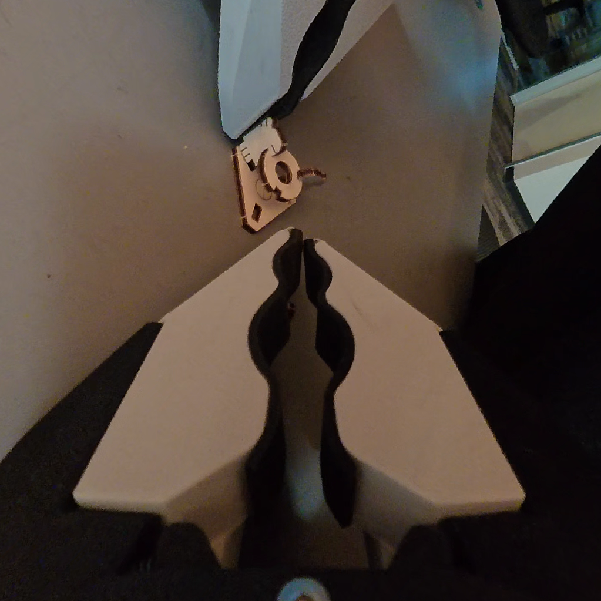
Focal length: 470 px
> How far back from the spot at pixel (3, 472) is the spot at pixel (308, 172) along the optical axis?
a) 4.9 centimeters
b) 9.1 centimeters
b)
> Tell me the distance between the spot at pixel (3, 472) and the spot at pixel (591, 259).
a) 21.3 centimeters
b) 40.7 centimeters
c) 5.8 centimeters
d) 11.1 centimeters
a)
> Tell me which of the spot at pixel (591, 259) and the spot at pixel (148, 288) sits nearer to the lens.
a) the spot at pixel (148, 288)
b) the spot at pixel (591, 259)
a)
> What distance is the spot at pixel (476, 127) from the camera at?
a) 36.6 centimeters
b) 20.5 centimeters
a)
> Say the depth of the spot at pixel (337, 230).
a) 8.3 centimeters
b) 19.2 centimeters
c) 5.5 centimeters
d) 12.7 centimeters
b)
> What's the camera's distance to the spot at pixel (385, 305)?
a) 10.2 centimeters
b) 4.8 centimeters
a)
> Distance of the spot at pixel (337, 230) relative to the spot at pixel (385, 305)?
a) 5.2 centimeters
b) 9.6 centimeters
b)
> Tell me the distance between the spot at pixel (148, 288) and the spot at pixel (476, 127).
a) 68.4 centimeters
b) 33.1 centimeters
c) 16.0 centimeters
d) 7.8 centimeters
b)
